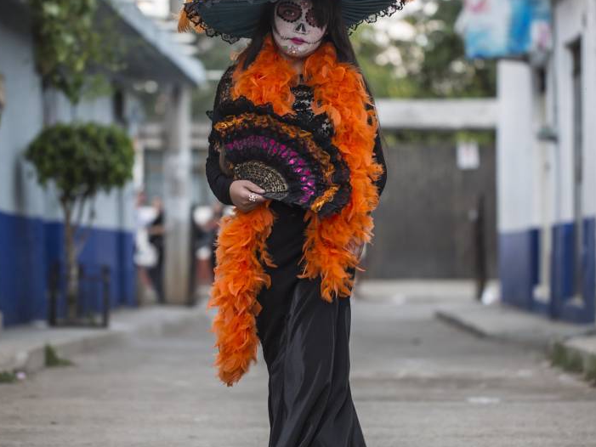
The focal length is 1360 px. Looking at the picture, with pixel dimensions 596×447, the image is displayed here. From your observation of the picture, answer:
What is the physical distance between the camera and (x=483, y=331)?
51.7 feet

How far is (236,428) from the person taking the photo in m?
7.62

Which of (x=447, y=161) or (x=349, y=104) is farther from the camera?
(x=447, y=161)

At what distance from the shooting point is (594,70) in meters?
13.8

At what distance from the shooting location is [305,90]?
4.87m

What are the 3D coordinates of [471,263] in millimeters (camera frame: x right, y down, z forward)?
(4007, 933, 31253)

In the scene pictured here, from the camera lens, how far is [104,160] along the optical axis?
15312 mm

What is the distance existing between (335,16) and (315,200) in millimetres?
715

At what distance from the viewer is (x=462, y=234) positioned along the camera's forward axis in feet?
101

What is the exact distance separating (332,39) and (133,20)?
1279 centimetres

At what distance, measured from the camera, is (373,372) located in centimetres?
1119

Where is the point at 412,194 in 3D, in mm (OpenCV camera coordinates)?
(2608, -667, 30788)

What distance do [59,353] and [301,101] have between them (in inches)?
314

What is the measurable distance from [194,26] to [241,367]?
52.9 inches

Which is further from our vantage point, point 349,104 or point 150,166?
point 150,166

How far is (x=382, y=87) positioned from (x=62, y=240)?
80.2ft

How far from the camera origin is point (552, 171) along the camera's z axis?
706 inches

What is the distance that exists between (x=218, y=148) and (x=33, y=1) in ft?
31.3

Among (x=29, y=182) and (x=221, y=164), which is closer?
(x=221, y=164)

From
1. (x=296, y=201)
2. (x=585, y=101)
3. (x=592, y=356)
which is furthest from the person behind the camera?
(x=585, y=101)

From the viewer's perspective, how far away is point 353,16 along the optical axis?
519 centimetres

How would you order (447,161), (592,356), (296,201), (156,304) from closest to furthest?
(296,201)
(592,356)
(156,304)
(447,161)

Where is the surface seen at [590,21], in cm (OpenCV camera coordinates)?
(302, -209, 1398)
